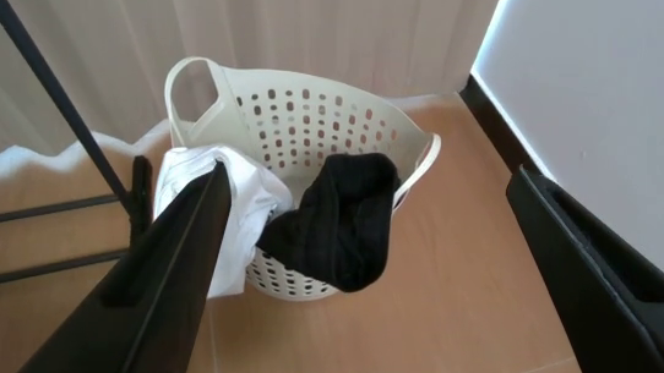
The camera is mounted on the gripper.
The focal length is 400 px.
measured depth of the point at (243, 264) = 21.5 inches
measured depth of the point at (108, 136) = 42.5 inches
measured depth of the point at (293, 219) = 22.2 inches
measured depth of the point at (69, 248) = 35.8 inches
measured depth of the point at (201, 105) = 41.5 inches
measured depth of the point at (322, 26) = 38.4 inches
